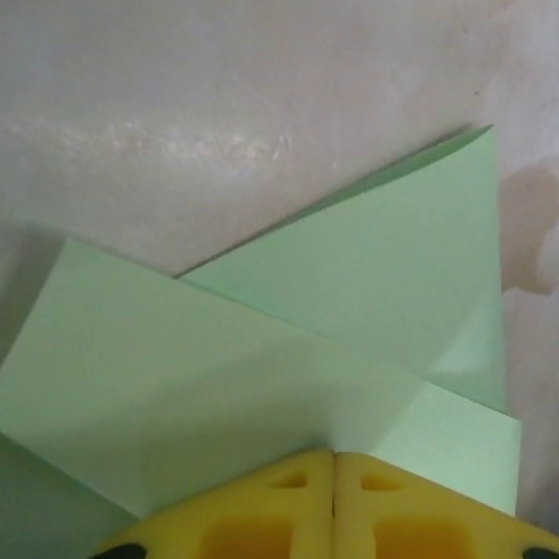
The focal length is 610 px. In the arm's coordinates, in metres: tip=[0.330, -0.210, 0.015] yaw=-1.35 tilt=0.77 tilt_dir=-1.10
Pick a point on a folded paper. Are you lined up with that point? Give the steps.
Folded paper: pixel (308, 333)
Spot straight below the gripper: (325, 477)
Gap right in the picture ~ -0.004 m
Gap up in the picture ~ 0.025 m
Picture right, in the arm's axes = (cos(yaw), sin(yaw)) = (cos(-1.35), sin(-1.35)) = (0.219, -0.976)
Picture up, in the arm's axes = (-sin(yaw), cos(yaw)) = (0.976, 0.219)
Move = gap right * picture right + gap up * picture up = -0.004 * (0.219, -0.976) + 0.025 * (0.976, 0.219) = (0.024, 0.009) m
New position = tip + move = (0.330, -0.210) + (0.024, 0.009) = (0.354, -0.201) m
Distance to move = sqrt(0.024**2 + 0.009**2) = 0.026 m
Lined up (within 0.02 m)? 0.026 >= 0.02, so no
